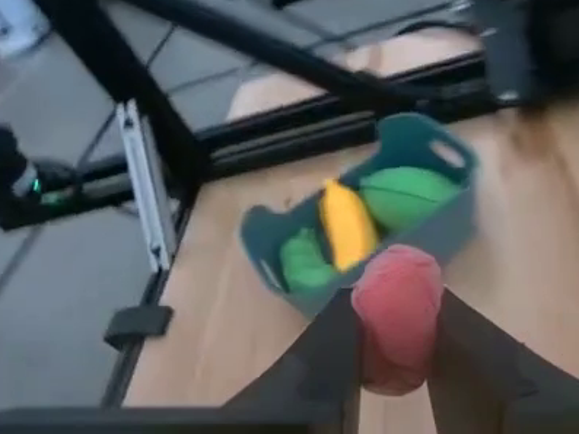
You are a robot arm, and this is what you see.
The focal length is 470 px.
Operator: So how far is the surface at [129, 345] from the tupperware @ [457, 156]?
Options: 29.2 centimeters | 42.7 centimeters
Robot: 29.2 centimeters
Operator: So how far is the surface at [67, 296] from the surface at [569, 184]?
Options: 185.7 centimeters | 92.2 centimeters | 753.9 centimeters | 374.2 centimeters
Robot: 185.7 centimeters
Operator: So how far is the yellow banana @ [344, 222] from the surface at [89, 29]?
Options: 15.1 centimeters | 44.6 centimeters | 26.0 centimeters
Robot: 26.0 centimeters
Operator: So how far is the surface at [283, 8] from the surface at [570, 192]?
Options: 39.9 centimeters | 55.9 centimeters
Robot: 55.9 centimeters
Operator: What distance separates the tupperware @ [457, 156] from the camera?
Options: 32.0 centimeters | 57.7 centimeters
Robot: 32.0 centimeters
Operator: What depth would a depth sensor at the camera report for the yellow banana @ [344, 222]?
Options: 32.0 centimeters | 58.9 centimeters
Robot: 32.0 centimeters
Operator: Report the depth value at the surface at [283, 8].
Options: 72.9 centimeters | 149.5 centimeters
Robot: 72.9 centimeters
